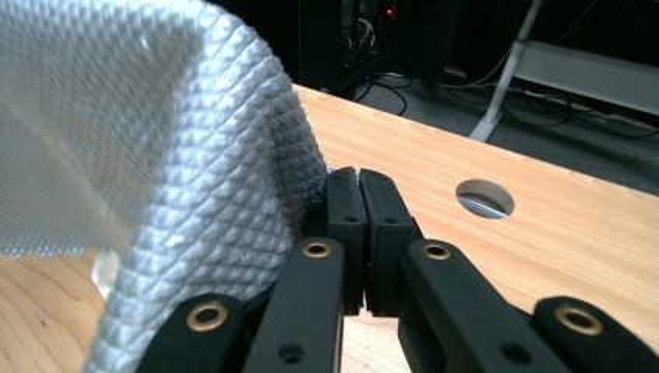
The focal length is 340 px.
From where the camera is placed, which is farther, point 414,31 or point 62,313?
point 414,31

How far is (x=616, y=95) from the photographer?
1195 millimetres

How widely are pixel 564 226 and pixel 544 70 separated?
1277mm

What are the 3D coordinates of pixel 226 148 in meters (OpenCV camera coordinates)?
(-0.020, -0.007, 0.066)

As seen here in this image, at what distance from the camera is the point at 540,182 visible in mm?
315

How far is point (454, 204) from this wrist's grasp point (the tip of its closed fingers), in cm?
20.6

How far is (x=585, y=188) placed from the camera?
1.011 ft

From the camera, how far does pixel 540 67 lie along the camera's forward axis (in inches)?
50.50

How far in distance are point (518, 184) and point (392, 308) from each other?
0.926 ft

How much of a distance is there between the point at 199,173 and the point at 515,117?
5.830 feet

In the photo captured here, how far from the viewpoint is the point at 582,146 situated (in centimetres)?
140.3

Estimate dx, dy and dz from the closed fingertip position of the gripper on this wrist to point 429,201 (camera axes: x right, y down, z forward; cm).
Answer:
(8.0, 0.7, 18.4)

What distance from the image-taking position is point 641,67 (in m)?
1.118

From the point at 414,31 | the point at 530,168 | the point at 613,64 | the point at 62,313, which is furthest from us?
the point at 414,31

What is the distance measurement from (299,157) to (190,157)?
0.028 metres

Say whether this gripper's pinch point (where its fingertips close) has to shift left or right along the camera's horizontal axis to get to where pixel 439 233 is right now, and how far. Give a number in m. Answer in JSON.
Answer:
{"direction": "right", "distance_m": 0.079}

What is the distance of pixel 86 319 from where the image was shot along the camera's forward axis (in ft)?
0.708

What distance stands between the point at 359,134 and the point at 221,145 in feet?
1.025

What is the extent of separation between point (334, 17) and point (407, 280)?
1.492 m

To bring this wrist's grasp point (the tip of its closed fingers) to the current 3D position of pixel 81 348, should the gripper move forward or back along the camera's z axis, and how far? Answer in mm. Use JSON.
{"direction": "forward", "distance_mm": 90}

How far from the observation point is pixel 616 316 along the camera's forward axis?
0.724 feet

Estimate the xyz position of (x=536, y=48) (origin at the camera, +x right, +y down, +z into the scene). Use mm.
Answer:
(778, -514, 1253)

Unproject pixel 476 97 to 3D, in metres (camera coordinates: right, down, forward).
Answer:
(0.747, -0.451, 1.705)

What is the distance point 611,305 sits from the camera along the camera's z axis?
22.6 cm

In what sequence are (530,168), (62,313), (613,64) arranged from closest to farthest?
(62,313) < (530,168) < (613,64)

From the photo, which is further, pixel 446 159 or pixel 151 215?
pixel 446 159

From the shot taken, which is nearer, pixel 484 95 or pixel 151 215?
pixel 151 215
